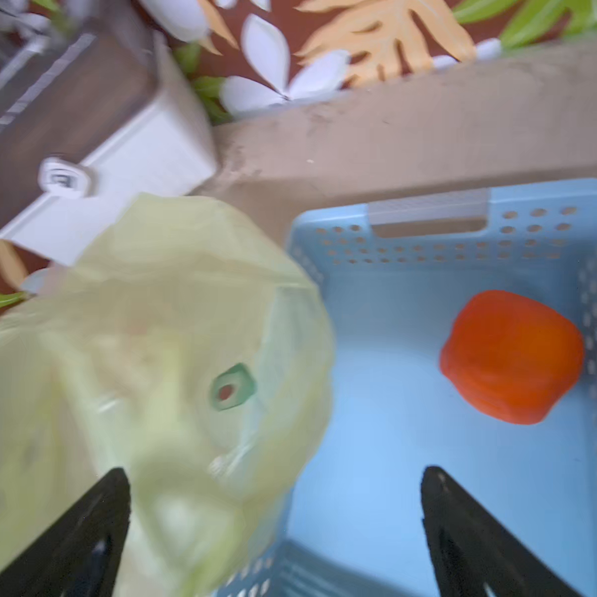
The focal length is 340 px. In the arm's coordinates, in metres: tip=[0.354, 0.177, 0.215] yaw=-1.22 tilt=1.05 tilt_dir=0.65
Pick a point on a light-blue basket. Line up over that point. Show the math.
Light-blue basket: at (574, 479)
Going straight down, the gripper lands at: (399, 497)
Error right in the picture: about 0.107 m
Error up in the picture: about 0.009 m
Picture right, in the arm's axes = (cos(yaw), sin(yaw)) = (cos(-1.22), sin(-1.22)) = (0.344, -0.939)
Picture up, in the arm's axes = (-sin(yaw), cos(yaw)) = (0.939, 0.344)
Move = error right * picture right + error up * picture up = 0.107 * (0.344, -0.939) + 0.009 * (0.939, 0.344) = (0.045, -0.097) m
Target = tip + move = (0.354, 0.177) + (0.045, -0.097) = (0.399, 0.080) m
Length of the move = sqrt(0.045^2 + (-0.097)^2) = 0.107 m
Already lined up (within 0.02 m)? 0.107 >= 0.02, so no
